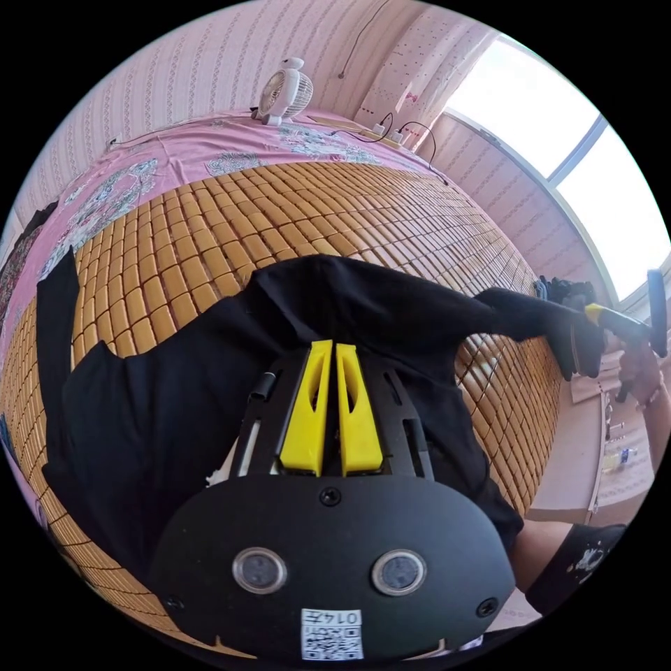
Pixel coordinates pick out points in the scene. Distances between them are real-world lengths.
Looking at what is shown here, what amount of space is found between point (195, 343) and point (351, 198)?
367 millimetres

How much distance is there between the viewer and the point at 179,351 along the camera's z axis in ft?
0.445

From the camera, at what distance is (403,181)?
0.447 metres

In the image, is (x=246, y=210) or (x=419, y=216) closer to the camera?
(x=246, y=210)

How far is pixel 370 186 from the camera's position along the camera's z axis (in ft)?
1.207

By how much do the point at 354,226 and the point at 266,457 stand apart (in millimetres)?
326

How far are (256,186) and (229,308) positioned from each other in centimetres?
28.1

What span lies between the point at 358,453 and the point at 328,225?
303 millimetres

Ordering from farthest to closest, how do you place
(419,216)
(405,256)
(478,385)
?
1. (419,216)
2. (405,256)
3. (478,385)

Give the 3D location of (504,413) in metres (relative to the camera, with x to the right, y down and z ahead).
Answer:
(0.275, 0.116, 0.240)

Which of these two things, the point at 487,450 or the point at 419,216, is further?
the point at 419,216

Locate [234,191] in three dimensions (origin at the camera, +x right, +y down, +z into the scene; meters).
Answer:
(-0.178, -0.260, 0.253)

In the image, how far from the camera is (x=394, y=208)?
14.05 inches

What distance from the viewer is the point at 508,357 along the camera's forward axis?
0.284 meters

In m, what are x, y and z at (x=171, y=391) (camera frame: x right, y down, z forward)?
(-0.134, 0.039, 0.122)

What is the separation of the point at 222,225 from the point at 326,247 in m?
0.152

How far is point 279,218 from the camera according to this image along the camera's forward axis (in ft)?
0.822

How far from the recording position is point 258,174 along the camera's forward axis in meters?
0.293

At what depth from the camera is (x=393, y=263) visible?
279 millimetres

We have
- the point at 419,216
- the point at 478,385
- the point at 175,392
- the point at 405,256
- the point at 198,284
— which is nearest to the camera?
the point at 175,392

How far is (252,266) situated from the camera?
0.684ft

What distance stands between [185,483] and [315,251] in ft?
0.933

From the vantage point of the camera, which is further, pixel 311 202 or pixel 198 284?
pixel 311 202
